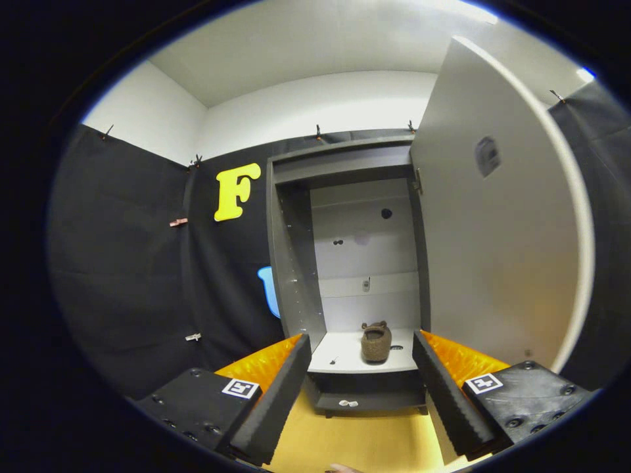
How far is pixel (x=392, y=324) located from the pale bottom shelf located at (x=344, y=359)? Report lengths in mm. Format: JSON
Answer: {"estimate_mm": 255}
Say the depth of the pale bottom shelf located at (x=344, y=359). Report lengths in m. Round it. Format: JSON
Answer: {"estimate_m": 0.50}
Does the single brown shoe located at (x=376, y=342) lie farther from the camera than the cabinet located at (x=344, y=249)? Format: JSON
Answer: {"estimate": false}
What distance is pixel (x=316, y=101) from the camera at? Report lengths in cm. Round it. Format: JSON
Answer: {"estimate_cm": 110}
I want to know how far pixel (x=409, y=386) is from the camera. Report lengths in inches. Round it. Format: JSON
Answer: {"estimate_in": 19}
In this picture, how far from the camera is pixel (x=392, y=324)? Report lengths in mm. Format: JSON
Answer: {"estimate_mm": 658}
